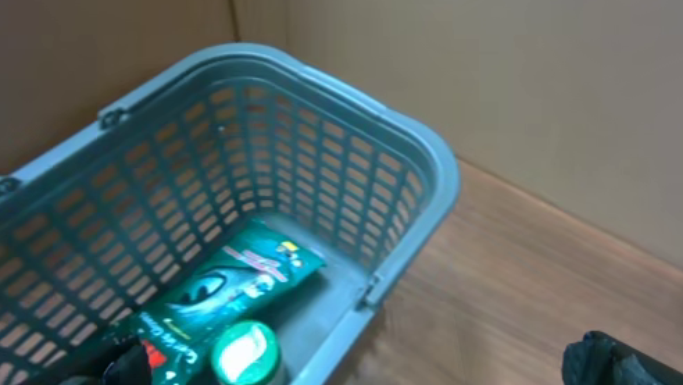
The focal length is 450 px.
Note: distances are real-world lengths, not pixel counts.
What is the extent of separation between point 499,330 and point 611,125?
306 millimetres

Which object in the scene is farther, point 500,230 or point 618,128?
point 500,230

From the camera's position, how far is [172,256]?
55.0cm

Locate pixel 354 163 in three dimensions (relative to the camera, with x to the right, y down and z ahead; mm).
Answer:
(15, -31, 485)

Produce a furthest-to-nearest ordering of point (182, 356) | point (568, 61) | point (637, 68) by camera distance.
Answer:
1. point (568, 61)
2. point (637, 68)
3. point (182, 356)

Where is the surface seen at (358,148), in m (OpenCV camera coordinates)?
(0.018, -0.046, 0.465)

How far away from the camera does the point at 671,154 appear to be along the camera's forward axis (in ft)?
1.79

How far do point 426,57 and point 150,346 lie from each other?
525 millimetres

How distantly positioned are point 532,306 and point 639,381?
58.9 cm

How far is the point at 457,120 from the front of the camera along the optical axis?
71.7 centimetres

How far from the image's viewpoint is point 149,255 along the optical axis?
20.08 inches

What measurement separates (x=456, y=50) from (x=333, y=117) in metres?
0.27

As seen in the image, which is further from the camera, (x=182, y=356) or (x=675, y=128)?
(x=675, y=128)

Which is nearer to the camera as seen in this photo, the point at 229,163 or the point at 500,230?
the point at 229,163

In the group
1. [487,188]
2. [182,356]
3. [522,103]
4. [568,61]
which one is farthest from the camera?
[487,188]

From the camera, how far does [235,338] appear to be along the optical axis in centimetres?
44.4

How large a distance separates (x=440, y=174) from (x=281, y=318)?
29.5 cm

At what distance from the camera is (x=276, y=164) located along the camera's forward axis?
0.56 m

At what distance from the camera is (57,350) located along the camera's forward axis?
0.46 m

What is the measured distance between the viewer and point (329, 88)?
441 millimetres

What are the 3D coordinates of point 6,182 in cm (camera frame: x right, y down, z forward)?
(-24.7, -0.7, 34.3)

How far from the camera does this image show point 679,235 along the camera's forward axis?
0.61 m

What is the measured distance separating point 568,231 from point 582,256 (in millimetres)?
46
